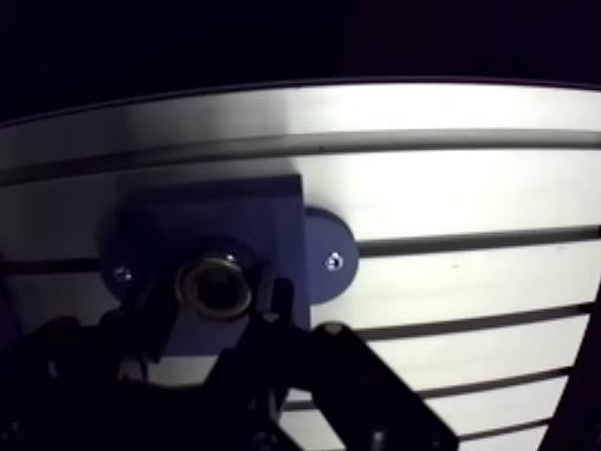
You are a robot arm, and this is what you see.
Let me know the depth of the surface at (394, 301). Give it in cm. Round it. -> Depth: 22 cm.
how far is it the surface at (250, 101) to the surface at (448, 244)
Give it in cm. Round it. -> About 11 cm apart.
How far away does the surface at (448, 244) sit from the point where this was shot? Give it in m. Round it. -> Roughly 0.21 m from the viewpoint.
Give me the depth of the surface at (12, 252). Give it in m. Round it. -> It's 0.20 m away.
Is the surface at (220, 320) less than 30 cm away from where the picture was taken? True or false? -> true
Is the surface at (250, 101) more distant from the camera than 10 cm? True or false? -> true
